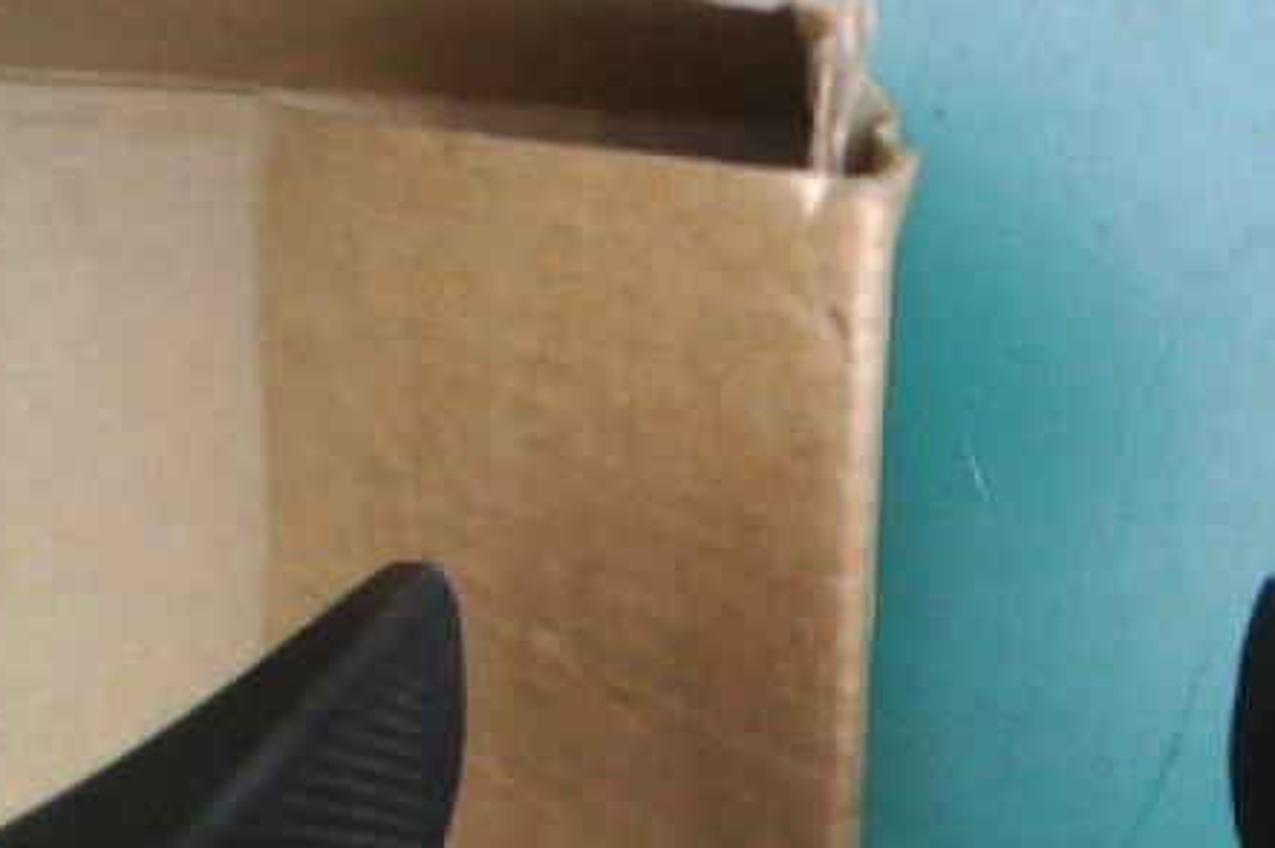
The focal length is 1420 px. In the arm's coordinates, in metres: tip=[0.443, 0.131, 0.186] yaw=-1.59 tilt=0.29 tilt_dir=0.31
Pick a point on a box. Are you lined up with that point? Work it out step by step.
Box: at (520, 235)
Spot straight below the gripper: (848, 670)
Error right in the picture ≈ -0.035 m
Error up in the picture ≈ 0.036 m
Picture right, in the arm's axes = (cos(yaw), sin(yaw)) = (cos(-1.59), sin(-1.59)) = (-0.019, -1.000)
Picture up, in the arm's axes = (-sin(yaw), cos(yaw)) = (1.000, -0.019)
Move = error right × picture right + error up × picture up = -0.035 × (-0.019, -1.000) + 0.036 × (1.000, -0.019) = (0.037, 0.034) m
Target = tip + move = (0.443, 0.131) + (0.037, 0.034) = (0.480, 0.165) m
Length of the move = √(0.037² + 0.034²) = 0.050 m
Lined up (within 0.02 m)? 0.050 ≥ 0.02, so no
